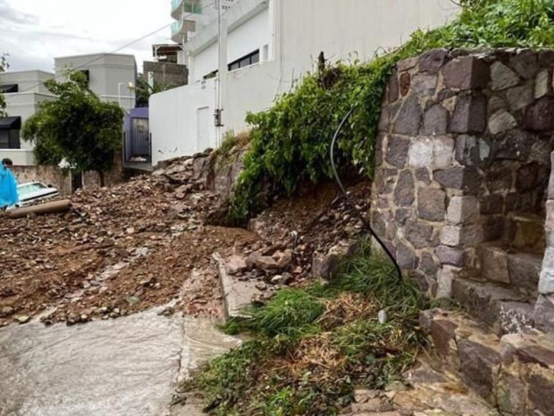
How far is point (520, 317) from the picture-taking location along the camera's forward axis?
2.60 meters

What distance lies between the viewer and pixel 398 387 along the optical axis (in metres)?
2.62

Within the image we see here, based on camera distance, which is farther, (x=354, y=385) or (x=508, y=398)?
(x=354, y=385)

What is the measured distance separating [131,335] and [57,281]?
6.56 ft

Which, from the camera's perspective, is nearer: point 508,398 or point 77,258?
point 508,398

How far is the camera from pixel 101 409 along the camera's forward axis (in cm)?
305

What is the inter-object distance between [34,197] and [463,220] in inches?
484

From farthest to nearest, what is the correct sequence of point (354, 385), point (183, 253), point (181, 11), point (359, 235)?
point (181, 11)
point (183, 253)
point (359, 235)
point (354, 385)

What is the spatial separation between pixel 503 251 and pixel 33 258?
6310 mm

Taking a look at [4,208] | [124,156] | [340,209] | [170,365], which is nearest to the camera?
[170,365]

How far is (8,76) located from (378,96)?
25109 millimetres

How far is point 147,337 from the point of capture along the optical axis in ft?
13.9

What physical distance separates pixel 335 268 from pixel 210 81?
28.6ft

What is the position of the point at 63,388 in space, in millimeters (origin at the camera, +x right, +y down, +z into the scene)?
(-1616, 1369, 3334)

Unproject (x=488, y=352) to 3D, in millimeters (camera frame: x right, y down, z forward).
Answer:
(1150, 785, 2505)

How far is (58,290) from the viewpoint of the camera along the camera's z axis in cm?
547

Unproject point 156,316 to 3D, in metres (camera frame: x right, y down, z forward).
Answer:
(-1.29, 1.15, 4.75)

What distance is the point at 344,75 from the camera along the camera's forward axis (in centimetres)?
565

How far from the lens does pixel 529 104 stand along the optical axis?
3.20 metres

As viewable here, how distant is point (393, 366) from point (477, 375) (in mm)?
499

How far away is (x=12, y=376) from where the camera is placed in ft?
11.7

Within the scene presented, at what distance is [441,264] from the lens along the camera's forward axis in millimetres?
3338
